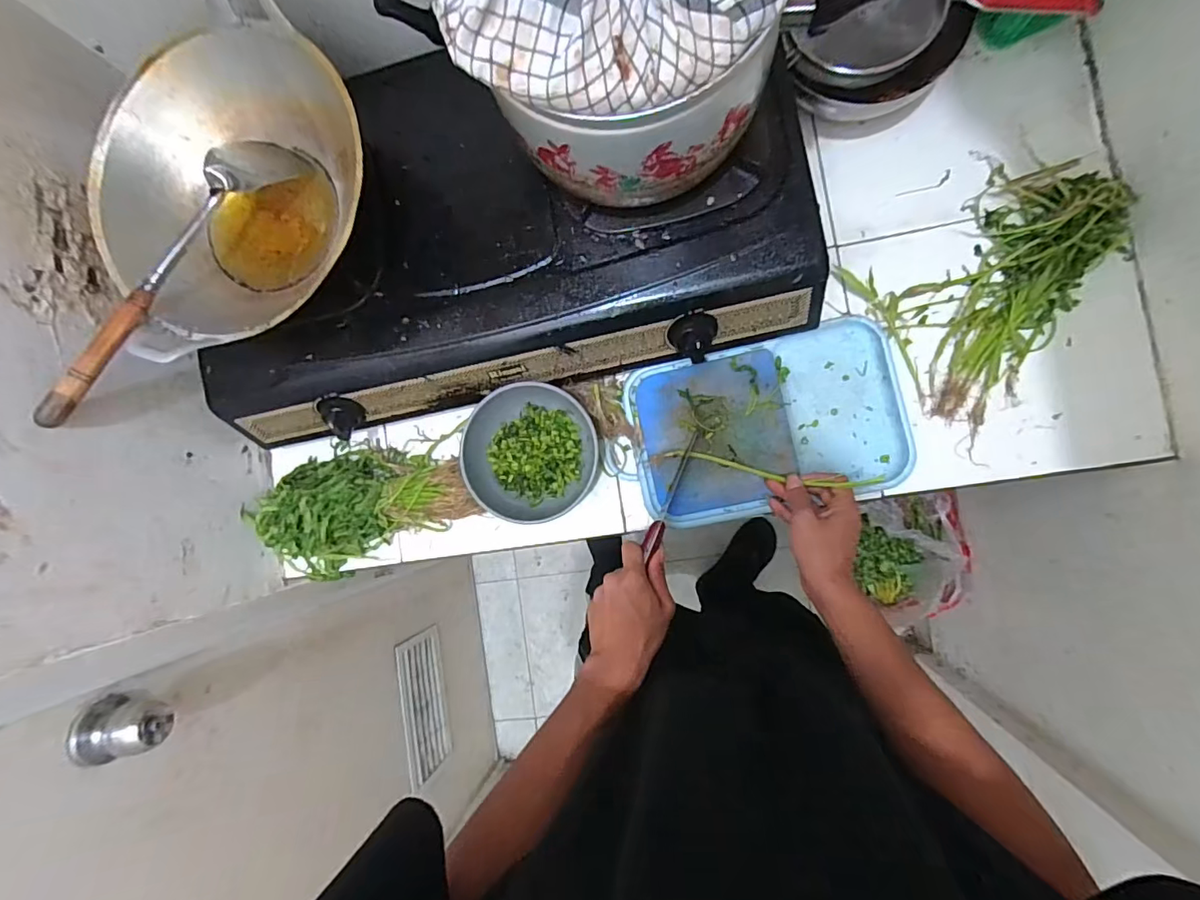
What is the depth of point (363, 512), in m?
0.595
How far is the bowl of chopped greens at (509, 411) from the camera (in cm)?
61.8
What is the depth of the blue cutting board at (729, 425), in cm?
60.4
